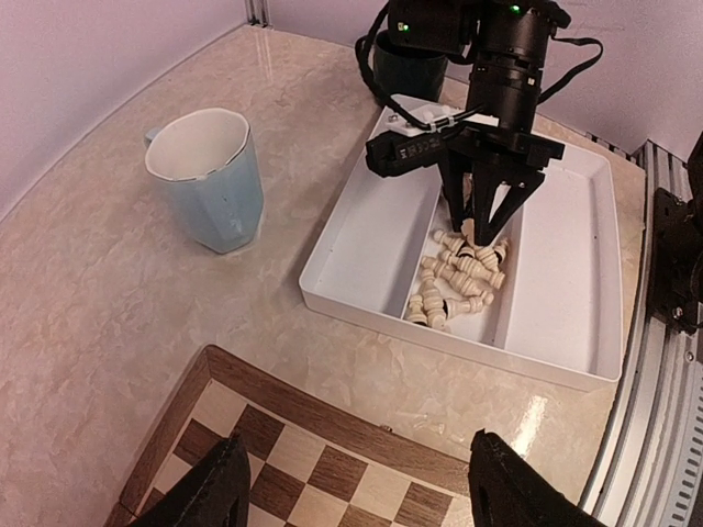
Q: left or right of the jaws: the white tray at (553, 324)
Answer in a sentence.
A: Relative to the end effector, the white tray falls on the right.
Q: I need to point straight at the black mug. How much left/right, how much up/down (mm)? Answer in a sentence.
A: The sideways and vertical offset from the gripper's axis to the black mug is 65 millimeters to the right and 106 millimeters up.
Q: In the approach direction, what's the distance between the fingertips and the black mug (mm)? Answer in a sentence.
A: Along where the gripper points, the separation between its tips and the black mug is 380 millimeters.
